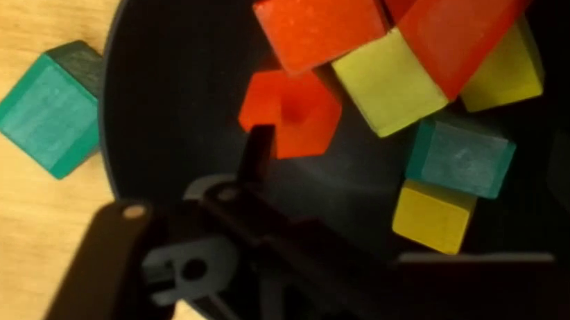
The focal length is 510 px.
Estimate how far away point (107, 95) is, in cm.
15.1
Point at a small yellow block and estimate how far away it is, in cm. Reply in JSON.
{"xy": [435, 217], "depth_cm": 19.4}
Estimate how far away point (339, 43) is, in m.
0.164
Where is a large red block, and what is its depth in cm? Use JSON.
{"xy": [464, 8], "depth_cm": 15.1}
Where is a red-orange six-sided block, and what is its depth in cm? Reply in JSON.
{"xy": [304, 119], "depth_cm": 18.8}
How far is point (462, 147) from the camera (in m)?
0.185
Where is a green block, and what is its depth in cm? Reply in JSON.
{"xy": [464, 155], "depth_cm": 18.6}
